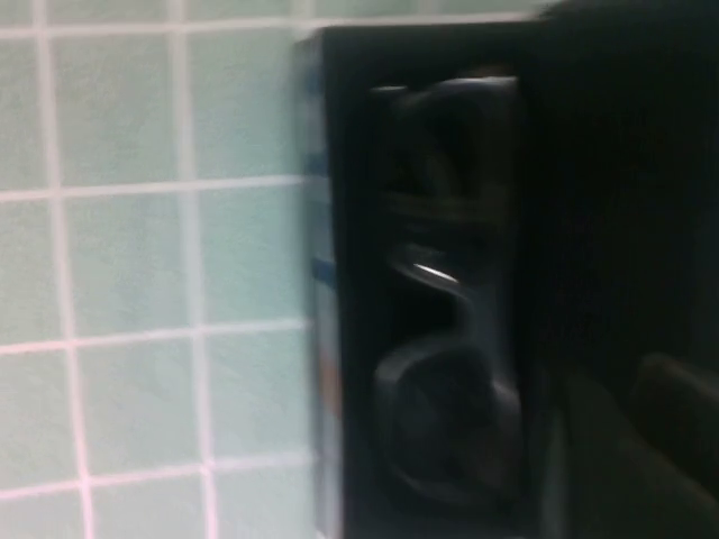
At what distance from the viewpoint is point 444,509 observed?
0.210m

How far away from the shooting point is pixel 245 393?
22.8 centimetres

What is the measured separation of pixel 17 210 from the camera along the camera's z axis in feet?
0.684

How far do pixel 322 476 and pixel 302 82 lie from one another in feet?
0.432

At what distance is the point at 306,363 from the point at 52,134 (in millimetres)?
107

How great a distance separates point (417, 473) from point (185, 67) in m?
0.144

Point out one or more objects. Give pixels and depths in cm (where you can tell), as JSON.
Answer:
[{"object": "case", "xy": [336, 224], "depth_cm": 20.1}, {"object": "glasses", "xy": [449, 372]}]

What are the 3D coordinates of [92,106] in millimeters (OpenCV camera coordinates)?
(-78, -52, 208)

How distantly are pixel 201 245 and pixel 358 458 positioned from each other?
0.275 feet

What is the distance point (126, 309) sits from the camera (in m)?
0.218

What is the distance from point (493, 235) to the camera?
0.640 feet

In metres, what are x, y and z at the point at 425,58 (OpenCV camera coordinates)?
(0.021, -0.062, 0.193)

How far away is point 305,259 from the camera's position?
0.225 metres

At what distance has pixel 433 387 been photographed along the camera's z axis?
0.663 feet

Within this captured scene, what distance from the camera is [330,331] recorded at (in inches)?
8.48
